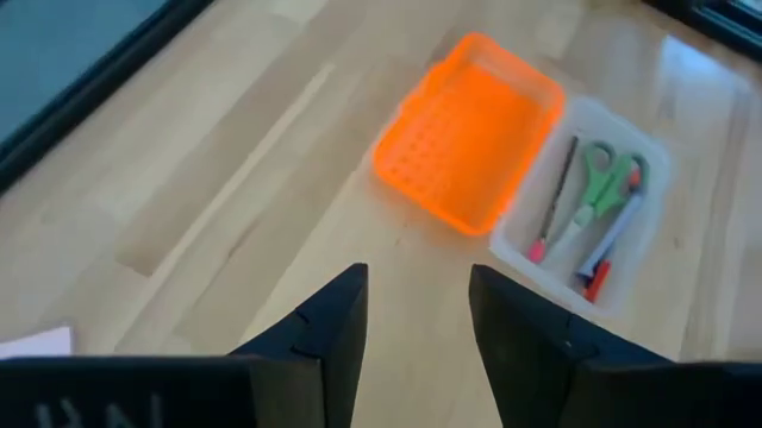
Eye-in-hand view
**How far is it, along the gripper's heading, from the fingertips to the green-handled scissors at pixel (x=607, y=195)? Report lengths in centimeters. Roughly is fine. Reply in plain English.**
Along the gripper's pointing direction, the green-handled scissors at pixel (x=607, y=195) lies ahead of the fingertips by 30 cm.

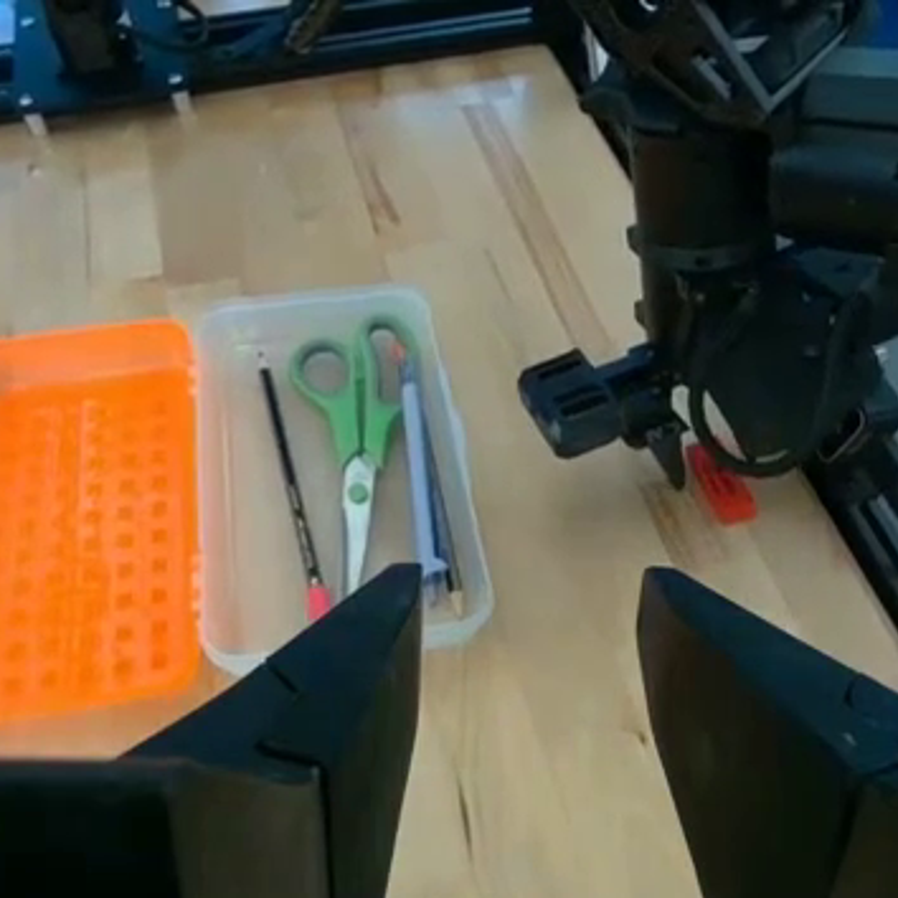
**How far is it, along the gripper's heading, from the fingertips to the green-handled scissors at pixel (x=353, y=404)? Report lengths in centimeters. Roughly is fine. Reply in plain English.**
Along the gripper's pointing direction, the green-handled scissors at pixel (x=353, y=404) lies ahead of the fingertips by 34 cm.

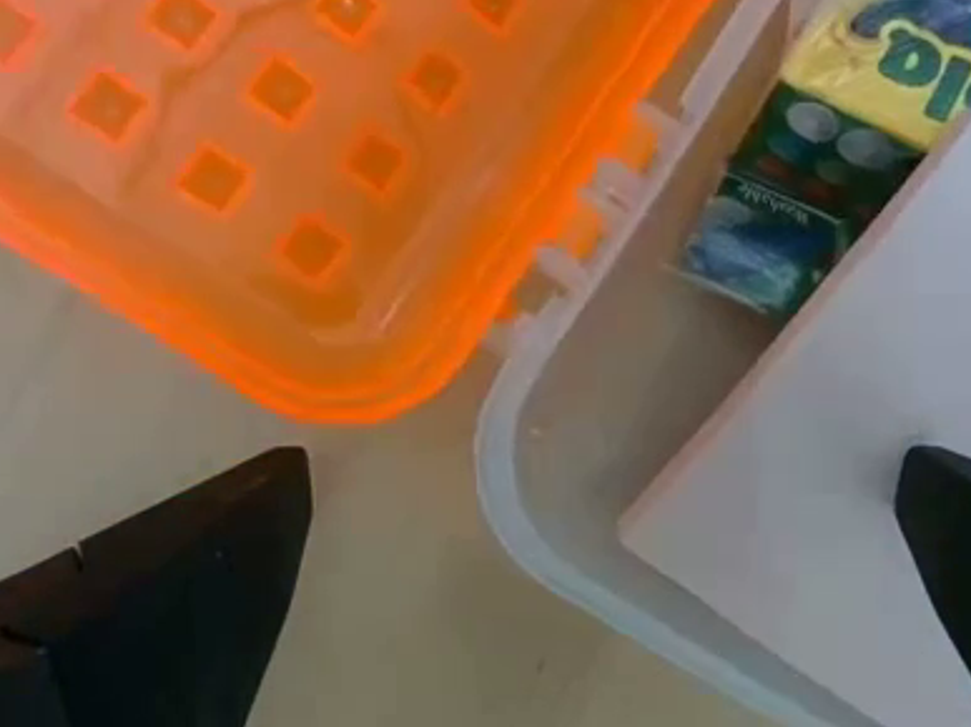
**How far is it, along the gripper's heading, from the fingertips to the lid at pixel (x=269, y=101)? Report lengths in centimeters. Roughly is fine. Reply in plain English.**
Along the gripper's pointing direction, the lid at pixel (x=269, y=101) lies ahead of the fingertips by 4 cm.

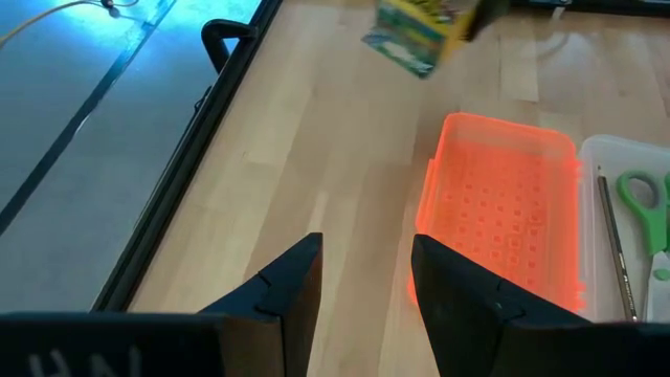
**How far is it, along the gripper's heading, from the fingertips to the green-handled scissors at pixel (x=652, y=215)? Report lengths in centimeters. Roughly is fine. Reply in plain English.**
Along the gripper's pointing direction, the green-handled scissors at pixel (x=652, y=215) lies ahead of the fingertips by 20 cm.

